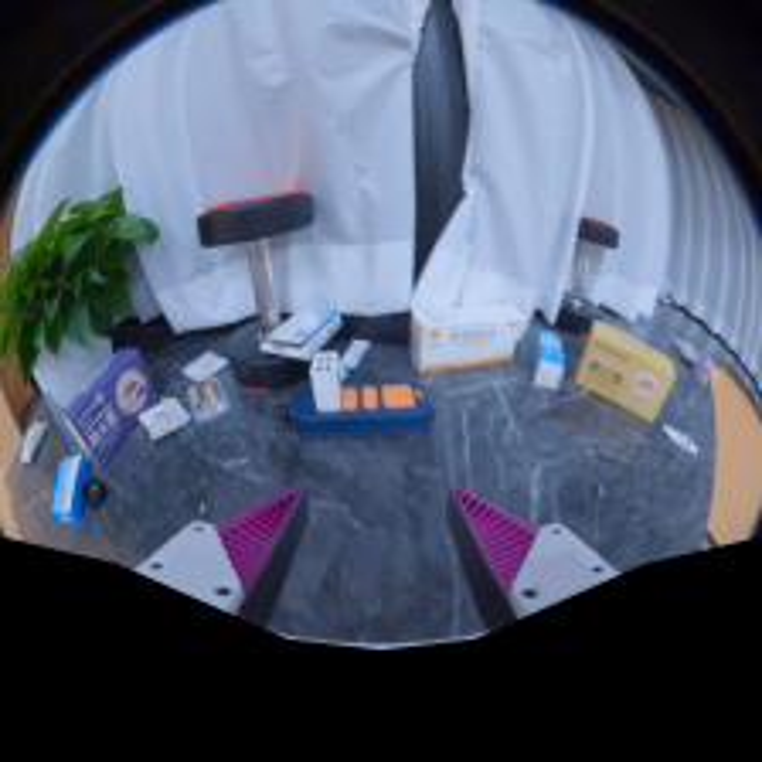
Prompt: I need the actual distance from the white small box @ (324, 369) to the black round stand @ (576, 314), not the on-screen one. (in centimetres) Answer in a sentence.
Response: I get 56.0 centimetres.

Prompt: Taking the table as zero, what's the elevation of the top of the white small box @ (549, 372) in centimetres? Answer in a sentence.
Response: Its top is 4.4 centimetres up.

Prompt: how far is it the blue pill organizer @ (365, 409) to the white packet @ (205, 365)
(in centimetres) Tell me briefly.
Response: roughly 32.3 centimetres

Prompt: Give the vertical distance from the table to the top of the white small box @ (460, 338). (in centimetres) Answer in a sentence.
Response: It reaches 7.9 centimetres.

